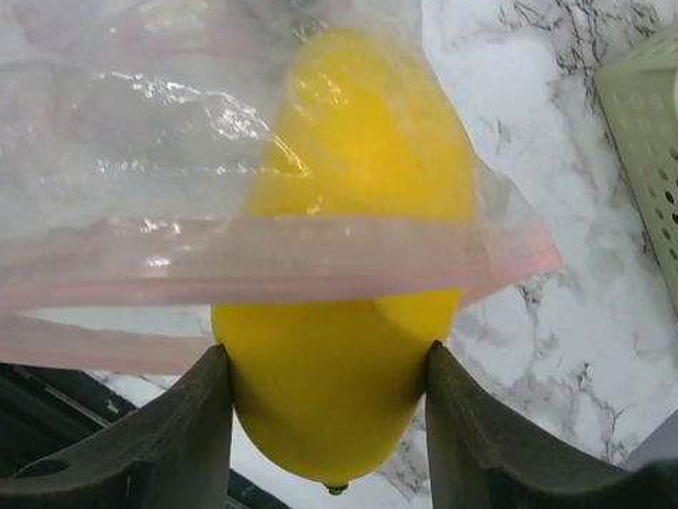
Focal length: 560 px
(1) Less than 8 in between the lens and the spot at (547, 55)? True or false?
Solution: False
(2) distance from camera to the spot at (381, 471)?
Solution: 36.3 cm
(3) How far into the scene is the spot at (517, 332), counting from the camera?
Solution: 35.2 cm
